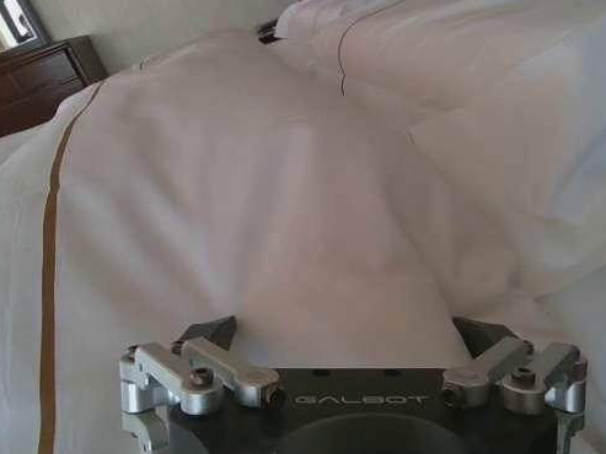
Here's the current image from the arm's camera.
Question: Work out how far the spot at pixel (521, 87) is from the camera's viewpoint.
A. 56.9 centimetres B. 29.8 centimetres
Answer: B

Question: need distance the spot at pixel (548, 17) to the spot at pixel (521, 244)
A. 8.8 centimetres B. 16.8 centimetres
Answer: B

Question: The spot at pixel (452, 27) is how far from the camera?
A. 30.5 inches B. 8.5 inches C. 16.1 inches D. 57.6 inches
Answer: C

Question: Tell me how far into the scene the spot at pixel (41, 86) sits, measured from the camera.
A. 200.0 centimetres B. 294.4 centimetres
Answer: B

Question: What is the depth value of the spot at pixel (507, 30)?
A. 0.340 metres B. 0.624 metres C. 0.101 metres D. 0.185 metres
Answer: A

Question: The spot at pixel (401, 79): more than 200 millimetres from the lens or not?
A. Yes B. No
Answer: A

